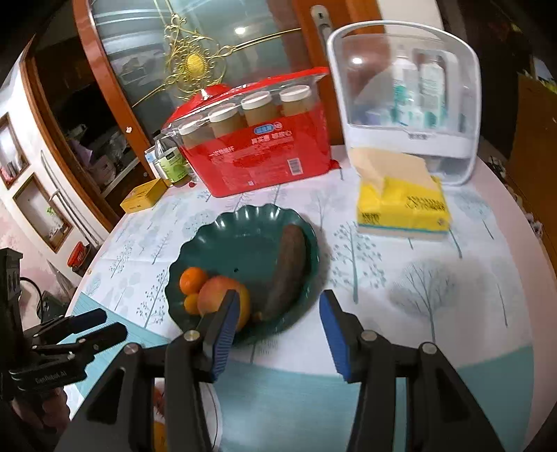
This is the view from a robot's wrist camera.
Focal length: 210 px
Depth-wise, of the point at x=339, y=152 and the point at x=429, y=87, the nearer is the point at x=429, y=87.
distance from the point at x=339, y=152 to the point at x=408, y=356 is roughly 0.495 m
The distance from the camera to the point at x=285, y=296 is 0.230 m.
The Euclidean distance from the point at x=285, y=296 to the point at x=324, y=357 measures 0.082 m.
Going straight from the point at x=315, y=351 to the point at x=177, y=342 covers 0.181 m.
Seen from the camera, the point at x=324, y=357 lies further off than the point at x=408, y=356 by about 0.140 m.
The camera's distance to the point at x=177, y=342 comes out to 0.071 m.
